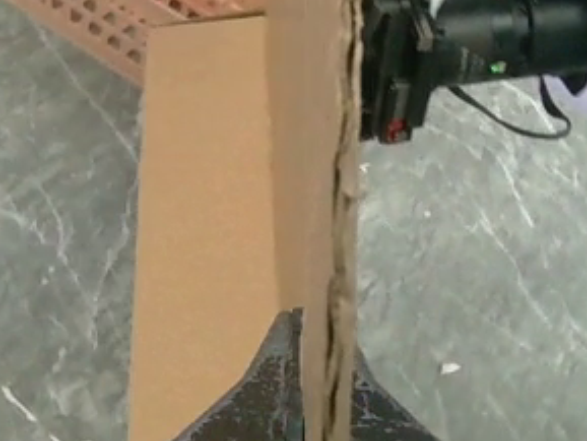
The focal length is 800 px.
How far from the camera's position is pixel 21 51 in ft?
2.188

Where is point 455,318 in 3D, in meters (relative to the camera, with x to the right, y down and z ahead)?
(0.124, 0.074, 0.599)

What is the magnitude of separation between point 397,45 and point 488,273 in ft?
0.961

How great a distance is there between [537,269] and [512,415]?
14.5 cm

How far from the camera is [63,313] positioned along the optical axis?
52.2cm

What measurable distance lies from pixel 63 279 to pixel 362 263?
0.219 meters

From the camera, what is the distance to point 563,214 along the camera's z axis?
70.3cm

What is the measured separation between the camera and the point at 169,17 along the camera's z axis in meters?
0.611

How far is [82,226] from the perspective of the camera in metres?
0.569

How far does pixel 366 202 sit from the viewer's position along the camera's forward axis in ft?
2.141

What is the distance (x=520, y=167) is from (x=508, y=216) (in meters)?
0.069

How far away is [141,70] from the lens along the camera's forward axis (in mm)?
670

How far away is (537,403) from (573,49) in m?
0.268

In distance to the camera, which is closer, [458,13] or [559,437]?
[458,13]

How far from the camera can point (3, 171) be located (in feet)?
1.915

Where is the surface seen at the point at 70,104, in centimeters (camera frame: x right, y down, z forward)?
(-17.8, -9.2, 64.2)

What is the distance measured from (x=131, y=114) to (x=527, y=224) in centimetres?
34.7

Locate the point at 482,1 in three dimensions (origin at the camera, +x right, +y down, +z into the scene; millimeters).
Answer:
(98, -113, 409)

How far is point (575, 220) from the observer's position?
0.703 metres
